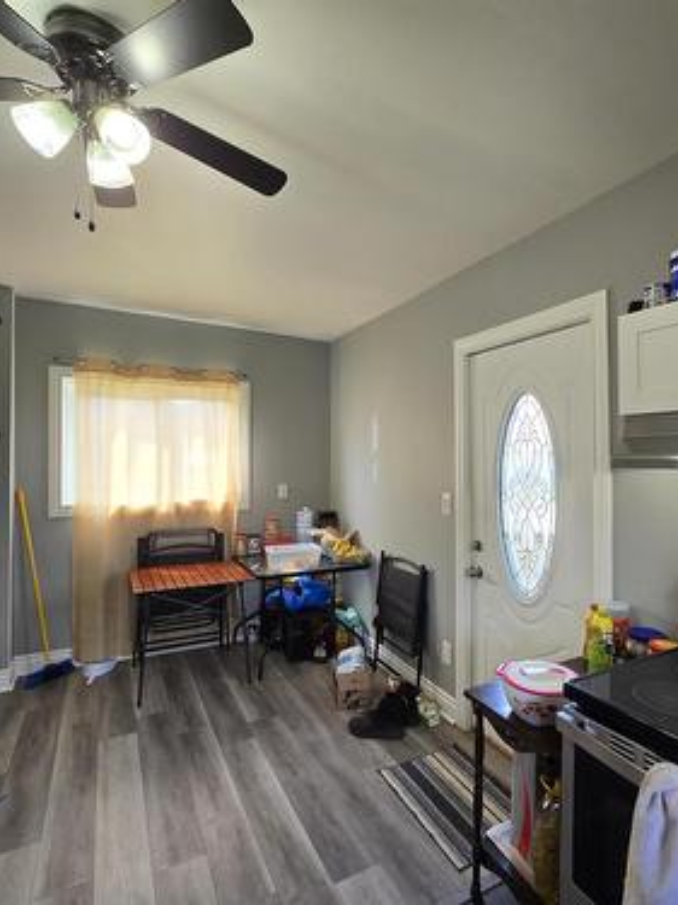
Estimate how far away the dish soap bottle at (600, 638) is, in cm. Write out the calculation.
Endpoints: (601, 605), (598, 671)
Real size ≈ 21.8 cm
Size in pixels = √((601 − 598)² + (671 − 605)²) = 66 px
Focal length ≈ 500 px
Distance from the camera = focal length × real size / size in pixels = 500 × 21.8 / 66 = 165.2 cm
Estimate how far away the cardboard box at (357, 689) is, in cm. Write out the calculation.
Endpoints: (355, 665), (355, 709)
Real size ≈ 24.7 cm
Size in pixels = 709 − 665 = 44 px
Distance from the camera = focal length × real size / size in pixels = 500 × 24.7 / 44 = 280.7 cm
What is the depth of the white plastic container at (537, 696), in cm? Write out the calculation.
Endpoints: (497, 676), (577, 676)
Real size ≈ 23.1 cm
Size in pixels = 577 − 497 = 80 px
Distance from the camera = focal length × real size / size in pixels = 500 × 23.1 / 80 = 144.4 cm
